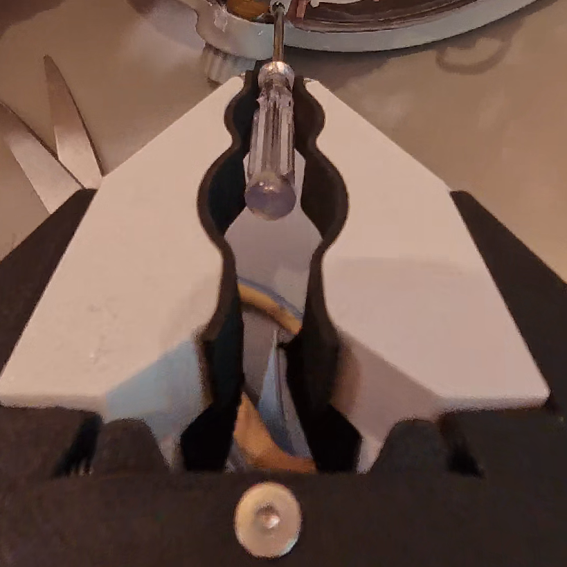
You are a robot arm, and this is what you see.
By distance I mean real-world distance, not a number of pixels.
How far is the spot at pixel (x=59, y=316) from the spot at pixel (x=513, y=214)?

13.7 cm

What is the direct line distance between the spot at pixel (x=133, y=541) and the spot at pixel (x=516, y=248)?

6.3 cm

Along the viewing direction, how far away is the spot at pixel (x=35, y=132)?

22.4 cm

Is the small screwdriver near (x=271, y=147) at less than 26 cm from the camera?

yes

